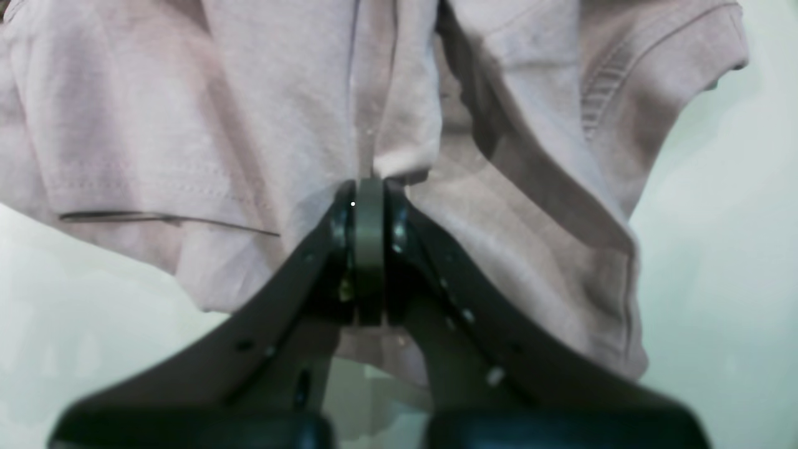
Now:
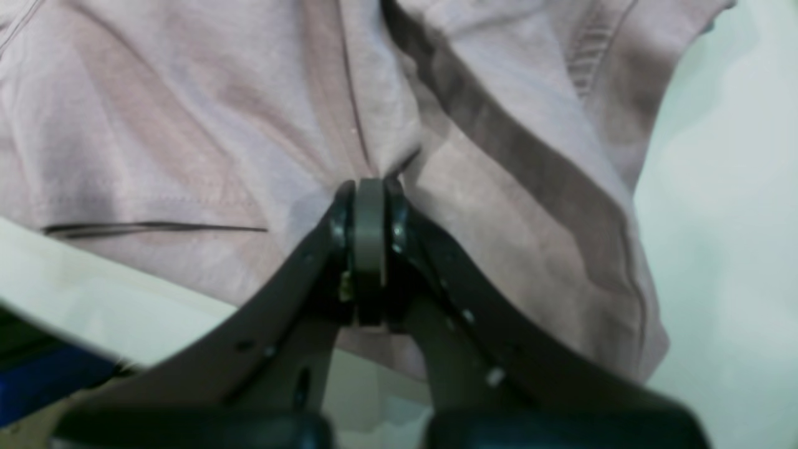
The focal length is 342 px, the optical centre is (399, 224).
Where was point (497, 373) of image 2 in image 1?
on the gripper
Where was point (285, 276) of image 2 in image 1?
on the gripper
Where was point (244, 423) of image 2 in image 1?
on the gripper
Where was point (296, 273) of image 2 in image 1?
on the gripper
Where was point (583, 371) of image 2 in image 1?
on the gripper
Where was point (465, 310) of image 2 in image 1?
on the gripper
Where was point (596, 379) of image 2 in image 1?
on the gripper
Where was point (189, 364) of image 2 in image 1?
on the gripper
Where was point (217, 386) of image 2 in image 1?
on the gripper
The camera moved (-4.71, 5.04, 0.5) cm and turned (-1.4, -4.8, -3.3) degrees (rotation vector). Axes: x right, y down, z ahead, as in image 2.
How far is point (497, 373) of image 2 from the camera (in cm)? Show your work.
In image 1: it moves with the camera, so can't triangulate
Depth by eye ~ 5.3 cm
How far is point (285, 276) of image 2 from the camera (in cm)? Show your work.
In image 1: it moves with the camera, so can't triangulate
Depth by eye ~ 7.6 cm
